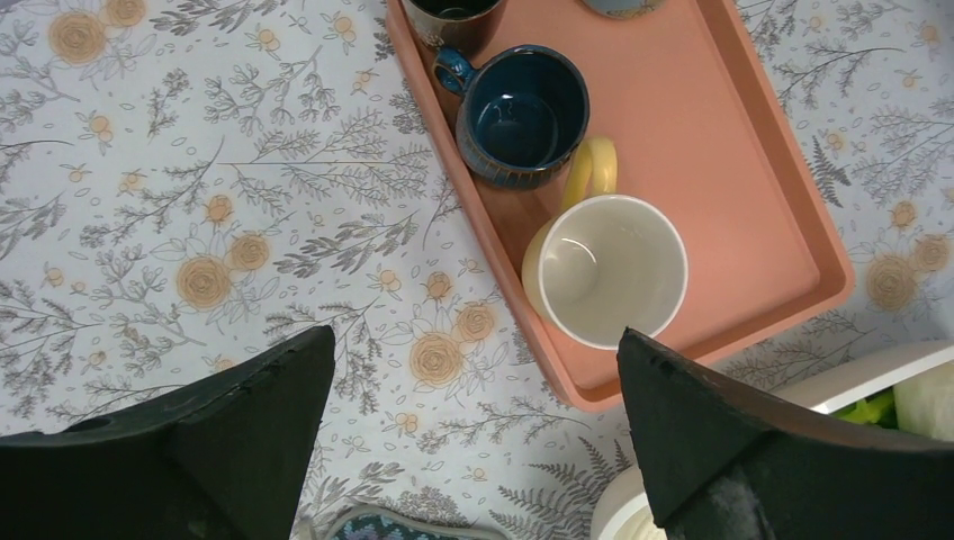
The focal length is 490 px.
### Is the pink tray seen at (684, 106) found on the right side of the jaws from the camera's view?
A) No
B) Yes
B) Yes

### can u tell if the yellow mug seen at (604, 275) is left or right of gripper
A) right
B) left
A) right

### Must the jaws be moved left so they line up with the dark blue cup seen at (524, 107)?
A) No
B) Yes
A) No

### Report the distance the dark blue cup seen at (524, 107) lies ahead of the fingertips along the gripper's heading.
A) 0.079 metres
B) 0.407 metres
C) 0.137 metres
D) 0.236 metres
D) 0.236 metres

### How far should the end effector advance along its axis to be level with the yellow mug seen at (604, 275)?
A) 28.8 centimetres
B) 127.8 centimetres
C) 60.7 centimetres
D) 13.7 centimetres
D) 13.7 centimetres

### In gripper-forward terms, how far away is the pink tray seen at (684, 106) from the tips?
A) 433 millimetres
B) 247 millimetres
B) 247 millimetres

